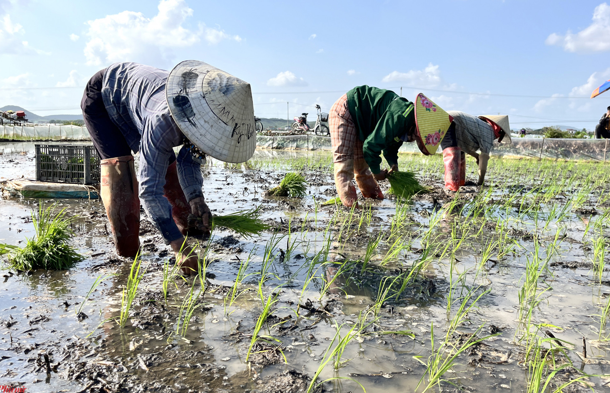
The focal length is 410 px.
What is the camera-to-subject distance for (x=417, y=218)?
162 inches

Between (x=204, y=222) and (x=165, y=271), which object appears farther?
(x=204, y=222)

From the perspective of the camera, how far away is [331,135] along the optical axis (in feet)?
15.1

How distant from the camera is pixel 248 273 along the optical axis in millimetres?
2504

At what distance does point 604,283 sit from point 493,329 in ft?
3.62

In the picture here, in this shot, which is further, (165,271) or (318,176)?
(318,176)

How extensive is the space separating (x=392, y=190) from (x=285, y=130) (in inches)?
782

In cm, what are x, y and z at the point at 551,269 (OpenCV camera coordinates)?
(156, 46, 263)

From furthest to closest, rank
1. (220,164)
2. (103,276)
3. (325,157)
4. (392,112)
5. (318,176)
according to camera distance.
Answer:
(325,157) → (220,164) → (318,176) → (392,112) → (103,276)

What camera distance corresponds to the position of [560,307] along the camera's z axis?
6.76 ft

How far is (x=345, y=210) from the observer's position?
14.0 ft

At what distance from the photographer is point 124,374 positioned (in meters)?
1.43

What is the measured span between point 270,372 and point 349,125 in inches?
127

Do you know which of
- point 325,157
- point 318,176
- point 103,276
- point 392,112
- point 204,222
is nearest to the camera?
point 103,276

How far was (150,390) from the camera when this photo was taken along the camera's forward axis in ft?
4.44

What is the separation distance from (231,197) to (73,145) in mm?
1876

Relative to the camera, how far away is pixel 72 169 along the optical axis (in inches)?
193

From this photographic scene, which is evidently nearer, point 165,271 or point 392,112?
point 165,271

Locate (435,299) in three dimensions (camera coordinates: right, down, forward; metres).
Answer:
(0.67, 0.53, 2.14)

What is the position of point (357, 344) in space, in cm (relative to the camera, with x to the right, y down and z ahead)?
(21, 60, 168)

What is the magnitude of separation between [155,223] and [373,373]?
127cm

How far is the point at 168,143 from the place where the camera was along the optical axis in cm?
208

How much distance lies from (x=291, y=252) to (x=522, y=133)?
77.0ft
